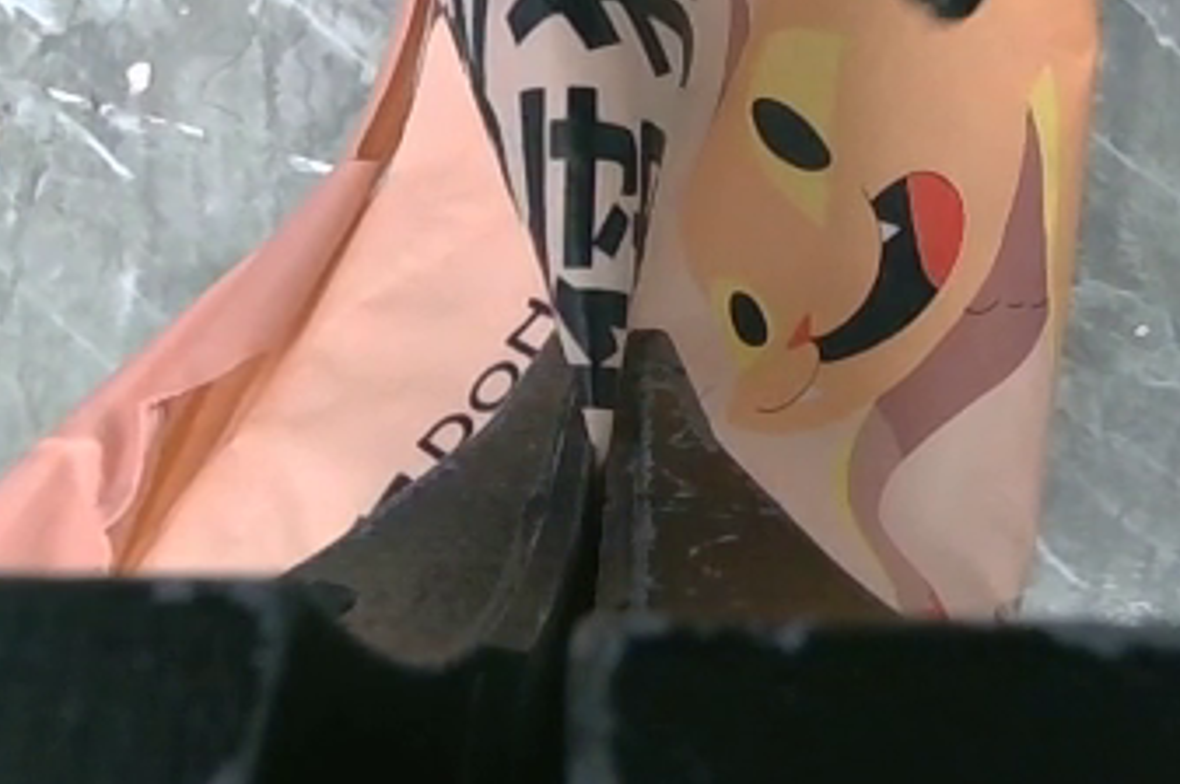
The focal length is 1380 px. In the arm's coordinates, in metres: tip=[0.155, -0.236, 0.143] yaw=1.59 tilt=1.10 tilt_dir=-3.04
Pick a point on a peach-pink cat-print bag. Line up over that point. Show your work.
Peach-pink cat-print bag: pixel (670, 113)
Where the gripper would land: (623, 357)
Offset right in the image ≈ 0.010 m
Offset up in the image ≈ 0.018 m
Image right, in the arm's axes = (cos(yaw), sin(yaw)) = (cos(1.59), sin(1.59)) = (-0.019, 1.000)
Image up, in the arm's axes = (-sin(yaw), cos(yaw)) = (-1.000, -0.019)
Move = offset right × image right + offset up × image up = 0.010 × (-0.019, 1.000) + 0.018 × (-1.000, -0.019) = (-0.018, 0.010) m
Target = tip + move = (0.155, -0.236) + (-0.018, 0.010) = (0.137, -0.226) m
Distance to move = √((-0.018)² + 0.010²) = 0.021 m
Lined up before the move (within 0.02 m)? 0.021 ≥ 0.02, so no
